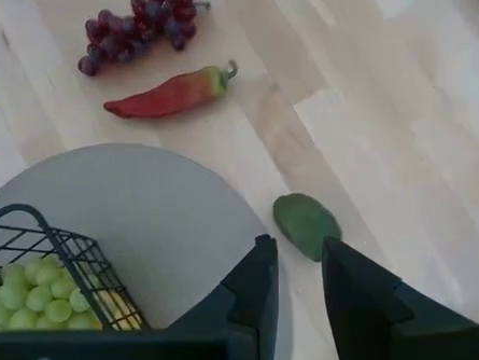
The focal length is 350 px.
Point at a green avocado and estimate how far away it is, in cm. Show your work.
Position in the image: (307, 222)
Opposite edges: (289, 240), (322, 205)
Apparent span = √((322 − 289)² + (240 − 205)²) = 48 px
True span ≈ 4.4 cm
Distance from the camera = focal length × true span / apparent span = 350 × 4.4 / 48 = 32.1 cm
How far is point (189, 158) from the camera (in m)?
0.372
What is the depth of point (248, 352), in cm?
5.2
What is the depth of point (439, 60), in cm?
37.2
